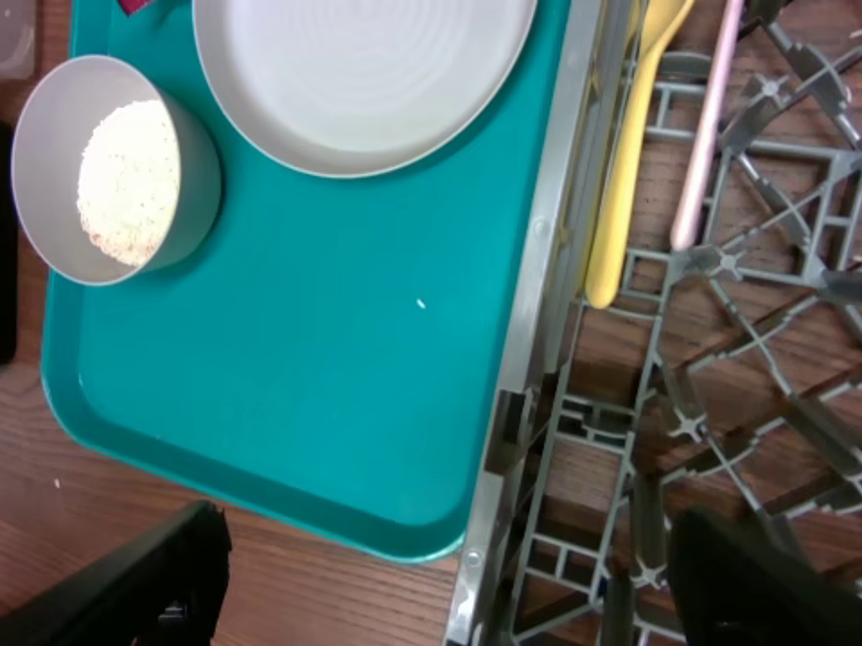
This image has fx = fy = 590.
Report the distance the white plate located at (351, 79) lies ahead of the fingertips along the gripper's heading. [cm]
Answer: around 25.6 cm
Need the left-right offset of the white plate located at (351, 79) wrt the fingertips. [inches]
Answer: left by 2.1 in
